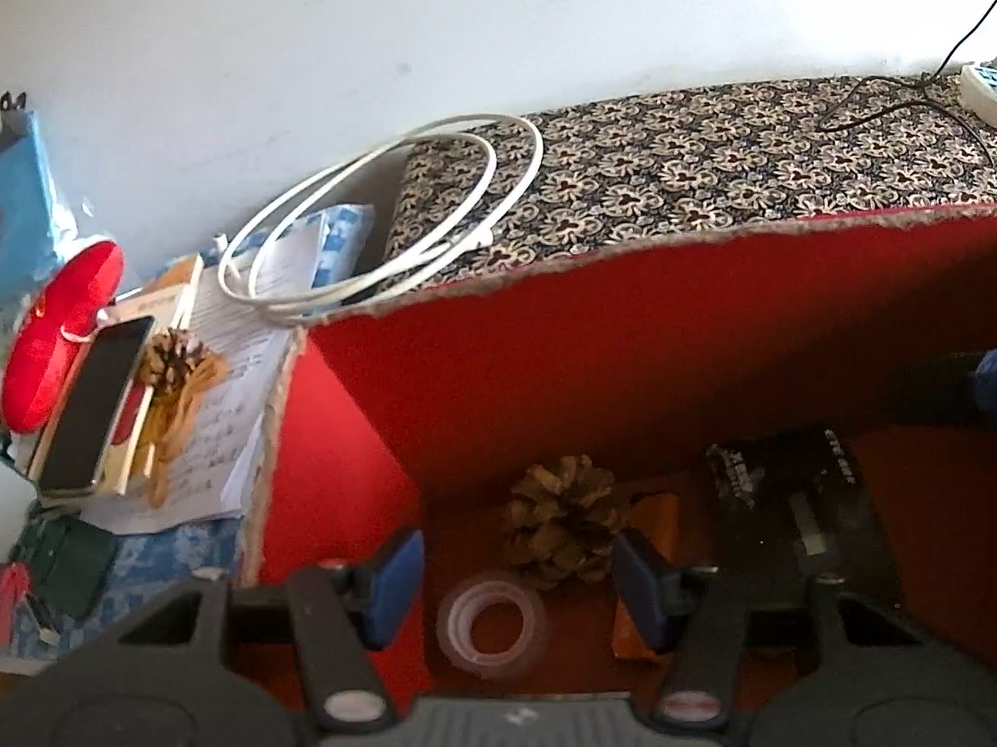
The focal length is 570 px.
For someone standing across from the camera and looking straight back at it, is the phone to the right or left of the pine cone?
right

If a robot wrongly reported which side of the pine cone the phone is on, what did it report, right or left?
right

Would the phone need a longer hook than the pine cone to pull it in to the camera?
yes

